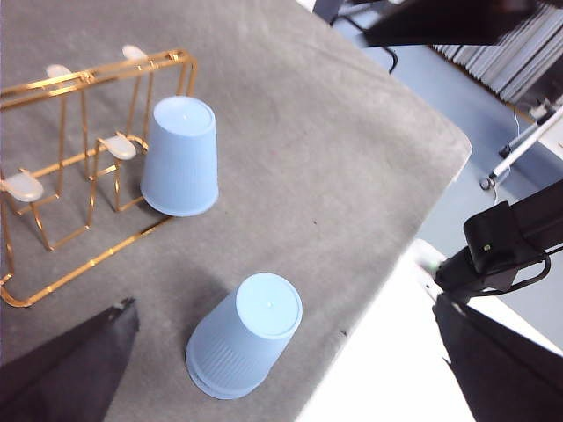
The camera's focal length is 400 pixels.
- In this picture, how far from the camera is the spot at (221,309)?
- I'd say 13.2 inches.
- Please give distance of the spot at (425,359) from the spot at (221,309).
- Straight line: 11.8 inches.
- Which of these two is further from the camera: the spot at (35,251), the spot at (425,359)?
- Looks like the spot at (425,359).
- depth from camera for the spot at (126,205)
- 18.4 inches, roughly.
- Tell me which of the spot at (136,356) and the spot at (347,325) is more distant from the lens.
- I'd go with the spot at (347,325).
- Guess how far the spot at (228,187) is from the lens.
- It's roughly 21.5 inches from the lens.
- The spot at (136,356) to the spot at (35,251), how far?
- ~5.8 inches
